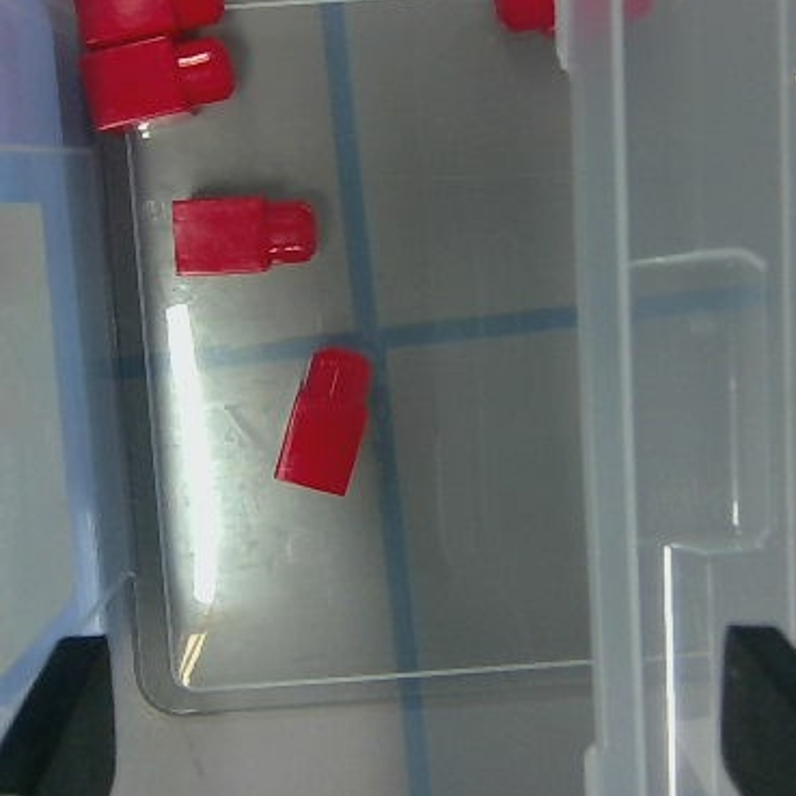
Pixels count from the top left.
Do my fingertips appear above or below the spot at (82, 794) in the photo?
above
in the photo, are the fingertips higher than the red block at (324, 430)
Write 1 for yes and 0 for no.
0
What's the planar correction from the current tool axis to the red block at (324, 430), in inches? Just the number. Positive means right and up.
-0.7, -1.0
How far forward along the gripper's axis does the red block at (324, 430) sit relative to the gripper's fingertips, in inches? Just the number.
9.7
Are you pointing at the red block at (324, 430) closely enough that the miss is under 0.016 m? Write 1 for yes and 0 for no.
0
